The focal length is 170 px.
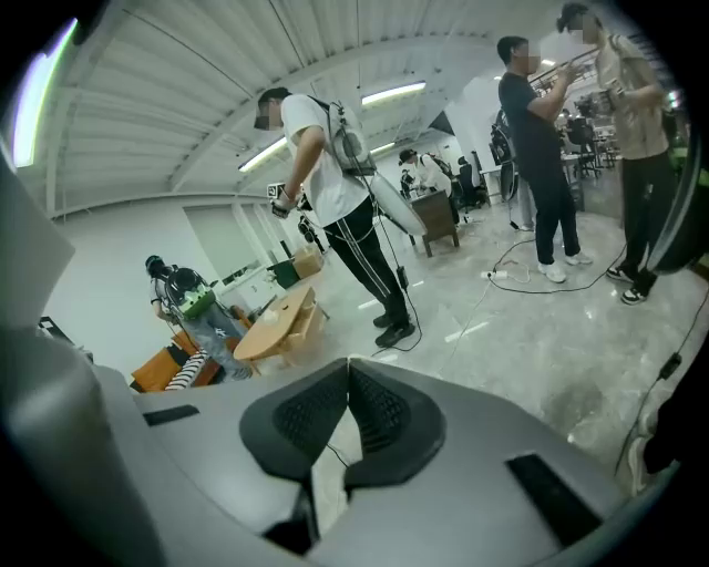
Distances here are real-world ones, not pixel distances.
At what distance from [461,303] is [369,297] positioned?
100.6 centimetres

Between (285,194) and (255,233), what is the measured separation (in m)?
4.064

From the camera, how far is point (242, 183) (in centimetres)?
344.2

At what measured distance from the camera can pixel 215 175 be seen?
251.4 centimetres

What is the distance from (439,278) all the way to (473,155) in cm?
365.1

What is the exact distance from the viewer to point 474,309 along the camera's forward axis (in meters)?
1.024

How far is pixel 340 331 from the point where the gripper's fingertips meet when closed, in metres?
1.536

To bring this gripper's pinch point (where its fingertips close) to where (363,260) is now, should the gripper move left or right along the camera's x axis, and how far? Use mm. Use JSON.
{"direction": "right", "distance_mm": 77}

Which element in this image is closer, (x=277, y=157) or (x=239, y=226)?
(x=277, y=157)

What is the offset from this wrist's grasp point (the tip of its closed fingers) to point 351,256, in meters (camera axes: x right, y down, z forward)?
(0.014, -0.166, 0.776)

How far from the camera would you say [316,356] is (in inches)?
54.32

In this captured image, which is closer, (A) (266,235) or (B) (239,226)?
(B) (239,226)

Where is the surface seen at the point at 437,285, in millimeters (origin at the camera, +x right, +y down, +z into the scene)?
(825, 71, 1495)

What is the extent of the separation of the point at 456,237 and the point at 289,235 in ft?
15.809

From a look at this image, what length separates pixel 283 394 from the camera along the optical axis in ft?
0.219

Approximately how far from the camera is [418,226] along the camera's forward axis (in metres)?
0.788

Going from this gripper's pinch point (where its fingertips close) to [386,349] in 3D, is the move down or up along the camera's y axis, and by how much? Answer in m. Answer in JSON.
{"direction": "down", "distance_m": 0.456}

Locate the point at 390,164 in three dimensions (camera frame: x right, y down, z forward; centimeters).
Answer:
(131.3, -370.9, 481.7)

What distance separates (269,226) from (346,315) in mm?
4193

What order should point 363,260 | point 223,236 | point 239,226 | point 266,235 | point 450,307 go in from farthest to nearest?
point 266,235 > point 239,226 > point 223,236 > point 450,307 > point 363,260

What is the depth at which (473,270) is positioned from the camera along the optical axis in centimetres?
139.2

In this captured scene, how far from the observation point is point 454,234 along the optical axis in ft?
6.264

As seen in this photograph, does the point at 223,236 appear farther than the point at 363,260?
Yes

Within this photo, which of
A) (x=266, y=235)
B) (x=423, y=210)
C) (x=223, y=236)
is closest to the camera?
(x=423, y=210)

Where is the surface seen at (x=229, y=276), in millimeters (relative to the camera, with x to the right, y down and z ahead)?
(-2419, -27, 2956)

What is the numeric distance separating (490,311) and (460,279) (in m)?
0.503

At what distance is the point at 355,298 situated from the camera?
80.67 inches
